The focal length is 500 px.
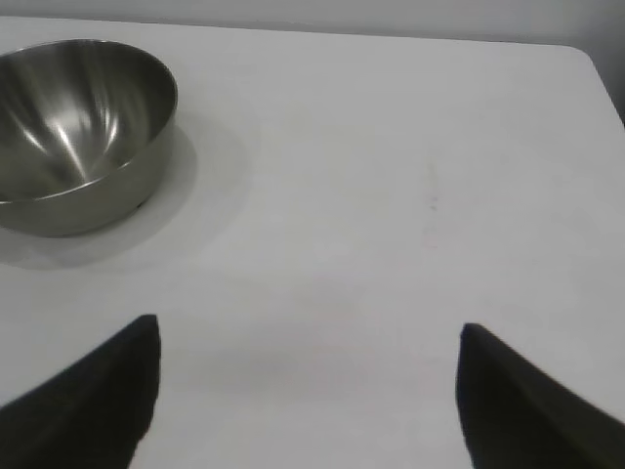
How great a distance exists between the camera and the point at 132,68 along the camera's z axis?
477 mm

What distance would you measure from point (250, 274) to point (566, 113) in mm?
386

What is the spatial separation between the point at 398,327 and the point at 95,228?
0.248 metres

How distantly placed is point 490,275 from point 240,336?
0.203m

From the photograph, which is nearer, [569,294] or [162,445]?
[162,445]

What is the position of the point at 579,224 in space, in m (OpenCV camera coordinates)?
(0.229, 0.000, 0.439)

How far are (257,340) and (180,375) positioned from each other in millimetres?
57

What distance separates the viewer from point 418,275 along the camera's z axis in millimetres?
403

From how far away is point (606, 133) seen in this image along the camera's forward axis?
1.712ft

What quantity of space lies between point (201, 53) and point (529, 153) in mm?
404

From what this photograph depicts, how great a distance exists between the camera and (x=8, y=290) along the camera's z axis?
0.393m

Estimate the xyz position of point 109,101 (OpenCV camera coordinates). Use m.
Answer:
(-0.203, -0.121, 0.499)

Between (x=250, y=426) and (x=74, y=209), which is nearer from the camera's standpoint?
(x=250, y=426)

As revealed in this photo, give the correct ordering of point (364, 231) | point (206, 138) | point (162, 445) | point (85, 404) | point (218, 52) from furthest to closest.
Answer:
point (218, 52)
point (206, 138)
point (364, 231)
point (162, 445)
point (85, 404)

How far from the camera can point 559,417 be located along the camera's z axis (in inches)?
3.27

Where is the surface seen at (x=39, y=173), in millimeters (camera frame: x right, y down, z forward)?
(-257, -47, 470)

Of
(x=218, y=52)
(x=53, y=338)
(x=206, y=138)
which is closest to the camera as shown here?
(x=53, y=338)

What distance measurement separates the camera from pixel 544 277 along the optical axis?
1.316 ft

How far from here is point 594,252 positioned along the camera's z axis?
0.419 metres

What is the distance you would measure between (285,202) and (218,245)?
0.243 ft

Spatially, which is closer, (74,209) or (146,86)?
(74,209)

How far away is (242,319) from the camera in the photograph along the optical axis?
0.376 meters

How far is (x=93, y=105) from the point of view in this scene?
0.501 metres
